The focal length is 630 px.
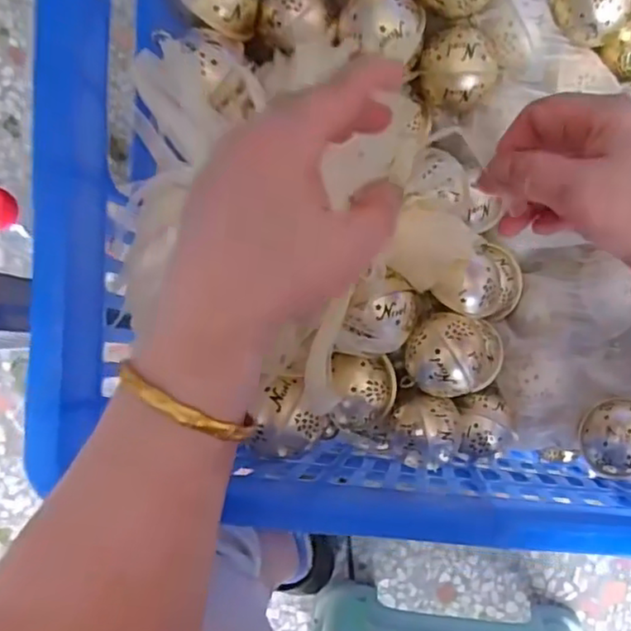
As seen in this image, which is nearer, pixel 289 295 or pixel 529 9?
pixel 289 295

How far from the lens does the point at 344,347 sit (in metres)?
0.398

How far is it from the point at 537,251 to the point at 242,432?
322 millimetres

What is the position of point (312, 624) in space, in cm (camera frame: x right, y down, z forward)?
(-0.2, 36.0, 70.2)

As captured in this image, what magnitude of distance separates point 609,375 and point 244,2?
1.200 feet

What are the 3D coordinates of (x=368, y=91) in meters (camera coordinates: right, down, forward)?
(0.026, -0.093, 0.284)

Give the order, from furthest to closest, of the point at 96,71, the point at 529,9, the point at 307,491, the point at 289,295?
the point at 529,9, the point at 96,71, the point at 307,491, the point at 289,295

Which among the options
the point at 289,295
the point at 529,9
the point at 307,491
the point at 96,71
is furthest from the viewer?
the point at 529,9

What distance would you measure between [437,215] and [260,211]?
0.583 ft

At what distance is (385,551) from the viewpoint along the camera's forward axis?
697 millimetres

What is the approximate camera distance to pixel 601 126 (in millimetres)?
278

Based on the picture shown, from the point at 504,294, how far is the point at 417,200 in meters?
0.124

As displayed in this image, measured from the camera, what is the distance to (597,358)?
0.471 meters

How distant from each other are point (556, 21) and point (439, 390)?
27.0cm

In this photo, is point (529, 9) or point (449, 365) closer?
point (449, 365)

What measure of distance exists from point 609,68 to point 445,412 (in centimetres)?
28.1

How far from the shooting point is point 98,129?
1.202ft

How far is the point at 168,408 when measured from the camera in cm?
25.0

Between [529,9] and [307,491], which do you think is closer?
[307,491]

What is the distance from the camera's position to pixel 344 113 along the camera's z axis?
10.56 inches

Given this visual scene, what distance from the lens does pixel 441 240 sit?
0.406m

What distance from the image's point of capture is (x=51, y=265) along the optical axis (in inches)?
13.29

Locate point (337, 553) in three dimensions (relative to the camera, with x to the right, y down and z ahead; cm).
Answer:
(2.7, 27.8, 70.8)
